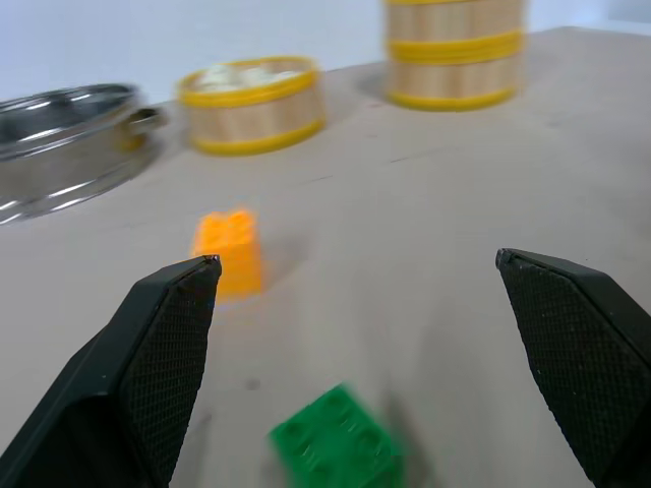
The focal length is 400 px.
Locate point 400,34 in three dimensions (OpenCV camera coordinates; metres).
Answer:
(0.080, -0.228, 0.428)

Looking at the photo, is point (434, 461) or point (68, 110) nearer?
point (434, 461)

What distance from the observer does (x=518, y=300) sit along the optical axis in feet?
0.304

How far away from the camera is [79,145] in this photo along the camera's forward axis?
0.350 meters

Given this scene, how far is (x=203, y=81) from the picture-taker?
434mm

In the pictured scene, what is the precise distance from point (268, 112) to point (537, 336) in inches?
14.17

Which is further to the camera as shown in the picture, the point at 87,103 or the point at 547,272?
the point at 87,103

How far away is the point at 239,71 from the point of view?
46.4cm

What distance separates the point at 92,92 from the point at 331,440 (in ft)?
1.646

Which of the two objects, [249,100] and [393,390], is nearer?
[393,390]

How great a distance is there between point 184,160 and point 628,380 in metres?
0.440

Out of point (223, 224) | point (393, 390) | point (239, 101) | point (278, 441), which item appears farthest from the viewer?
point (239, 101)

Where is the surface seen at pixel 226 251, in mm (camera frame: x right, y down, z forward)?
(-53, 3, 214)

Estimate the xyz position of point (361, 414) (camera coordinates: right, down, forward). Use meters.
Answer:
(0.012, 0.054, 0.128)

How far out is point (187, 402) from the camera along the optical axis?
0.077m

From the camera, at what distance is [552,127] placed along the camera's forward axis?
0.403 m

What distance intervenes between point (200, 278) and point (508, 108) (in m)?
0.479

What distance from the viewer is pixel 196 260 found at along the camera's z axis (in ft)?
0.309

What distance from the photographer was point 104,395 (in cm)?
5.5

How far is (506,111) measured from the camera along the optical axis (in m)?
0.461

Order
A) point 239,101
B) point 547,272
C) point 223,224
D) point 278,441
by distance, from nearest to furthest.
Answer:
1. point 547,272
2. point 278,441
3. point 223,224
4. point 239,101

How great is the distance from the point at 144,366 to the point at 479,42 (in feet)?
1.480

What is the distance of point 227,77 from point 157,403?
1.438ft
